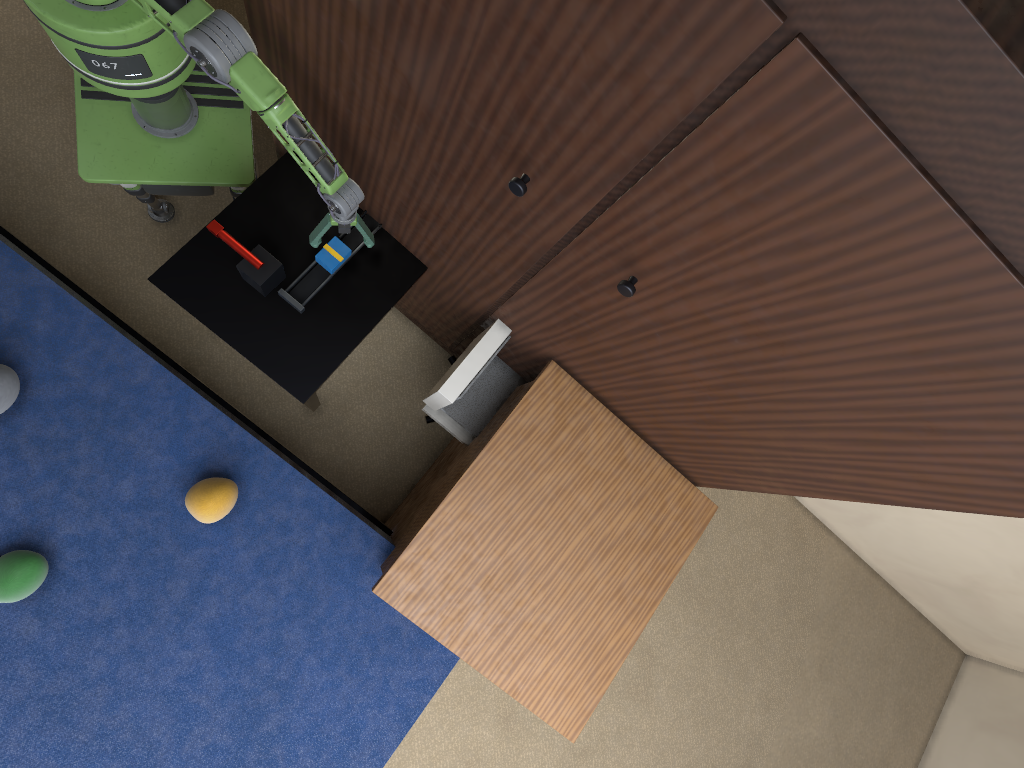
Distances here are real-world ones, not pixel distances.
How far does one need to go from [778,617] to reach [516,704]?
146.0 cm

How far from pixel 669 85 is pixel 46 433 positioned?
1.88m

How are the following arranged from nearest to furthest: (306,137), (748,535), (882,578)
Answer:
(306,137), (748,535), (882,578)

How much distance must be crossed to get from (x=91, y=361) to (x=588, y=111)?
1643 mm

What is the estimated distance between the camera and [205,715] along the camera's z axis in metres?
1.68

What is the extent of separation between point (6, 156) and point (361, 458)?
5.899 ft

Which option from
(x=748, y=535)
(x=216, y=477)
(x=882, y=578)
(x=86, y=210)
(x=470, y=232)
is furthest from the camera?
(x=882, y=578)

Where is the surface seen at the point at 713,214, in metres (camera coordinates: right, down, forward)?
(0.317, -0.266, 0.887)

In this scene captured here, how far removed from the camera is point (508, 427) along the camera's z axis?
1.72 metres

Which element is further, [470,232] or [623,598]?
[623,598]

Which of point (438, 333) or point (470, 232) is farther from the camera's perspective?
point (438, 333)

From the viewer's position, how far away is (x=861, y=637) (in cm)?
309.5

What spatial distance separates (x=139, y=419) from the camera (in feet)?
5.62

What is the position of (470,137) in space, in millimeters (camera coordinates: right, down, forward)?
(-83, -495, 1133)

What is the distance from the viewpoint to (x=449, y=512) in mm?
1638

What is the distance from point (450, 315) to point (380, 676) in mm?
1253

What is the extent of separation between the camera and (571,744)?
100.98 inches

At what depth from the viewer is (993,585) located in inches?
99.11

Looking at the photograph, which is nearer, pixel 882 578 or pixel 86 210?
pixel 86 210

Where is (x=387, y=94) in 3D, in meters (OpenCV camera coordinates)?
(-0.264, -0.615, 1.198)

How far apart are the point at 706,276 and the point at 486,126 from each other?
499 millimetres

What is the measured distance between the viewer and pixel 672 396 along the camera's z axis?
1.48m

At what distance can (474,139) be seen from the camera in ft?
3.71
